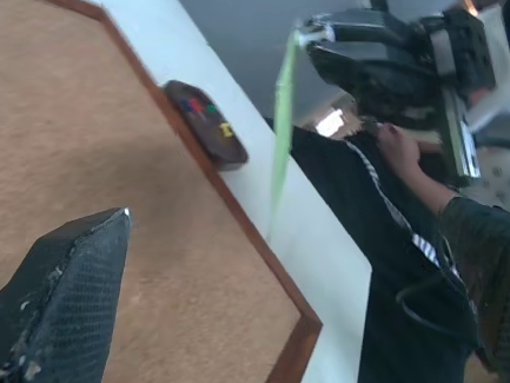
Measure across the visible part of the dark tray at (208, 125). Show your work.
True size ≈ 9.6 cm
Edge pixels: (177, 80), (238, 169)
Size in pixels = √((238 − 177)² + (169 − 80)²) = 108 px
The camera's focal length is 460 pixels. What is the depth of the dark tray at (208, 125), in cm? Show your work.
Depth = focal length × true size / size in pixels = 460 × 9.6 / 108 = 40.9 cm
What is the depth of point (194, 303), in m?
0.22
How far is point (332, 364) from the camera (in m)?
0.33
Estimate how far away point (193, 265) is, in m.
0.24
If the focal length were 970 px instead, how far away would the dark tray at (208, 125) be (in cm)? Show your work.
Depth = focal length × true size / size in pixels = 970 × 9.6 / 108 = 86.2 cm
